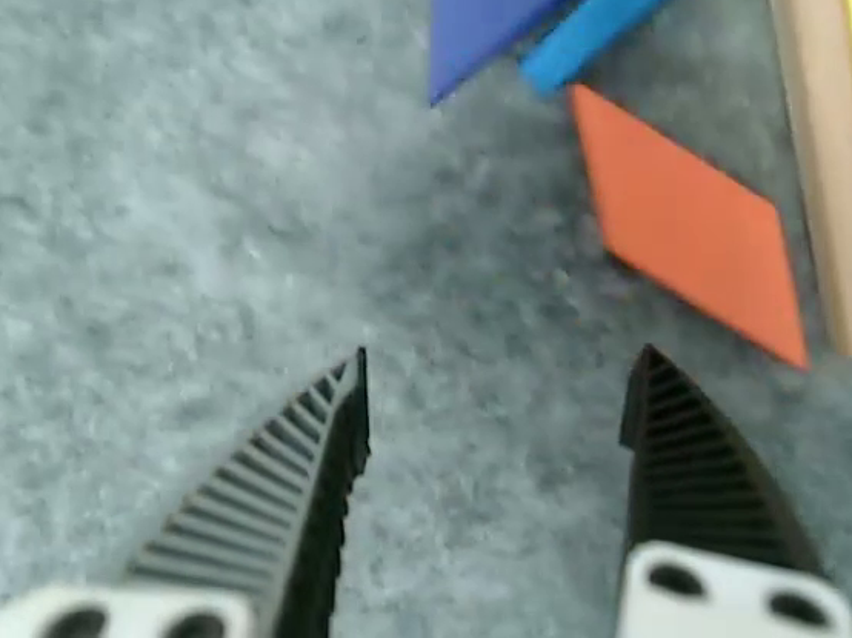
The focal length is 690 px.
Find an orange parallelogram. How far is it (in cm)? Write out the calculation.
Pixel: (675, 215)
Opposite edges: (656, 280), (723, 174)
Size in the image = sqrt((723 - 656)^2 + (280 - 174)^2) = 125 px
Actual size ≈ 2.6 cm
Distance from the camera = focal length * actual size / size in the image = 690 * 2.6 / 125 = 14.4 cm
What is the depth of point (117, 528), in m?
0.160
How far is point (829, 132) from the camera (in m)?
0.142
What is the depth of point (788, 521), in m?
0.086
